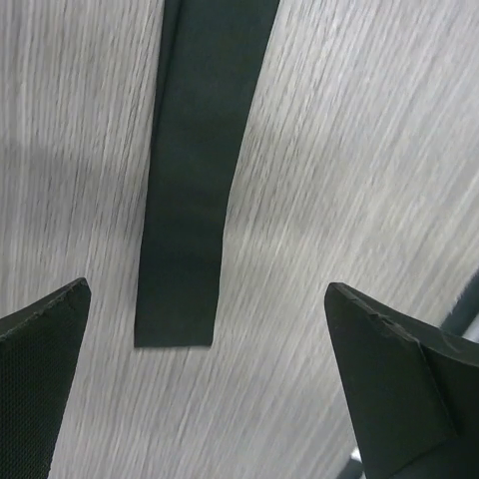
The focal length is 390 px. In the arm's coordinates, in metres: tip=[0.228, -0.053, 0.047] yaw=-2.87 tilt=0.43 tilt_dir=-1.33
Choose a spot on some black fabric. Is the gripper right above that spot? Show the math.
Black fabric: at (214, 40)
Going straight down, the gripper lands at: (211, 245)
Error right in the image ≈ 0.001 m
Error up in the image ≈ 0.086 m
Image right, in the arm's axes = (cos(yaw), sin(yaw)) = (cos(-2.87), sin(-2.87)) = (-0.963, -0.268)
Image up, in the arm's axes = (-sin(yaw), cos(yaw)) = (0.268, -0.963)
Move = error right * image right + error up * image up = 0.001 * (-0.963, -0.268) + 0.086 * (0.268, -0.963) = (0.022, -0.083) m
Goal = tip + move = (0.228, -0.053) + (0.022, -0.083) = (0.250, -0.136) m
Length of the move = sqrt(0.022^2 + (-0.083)^2) = 0.086 m
Lined up (within 0.02 m)? 0.086 >= 0.02, so no
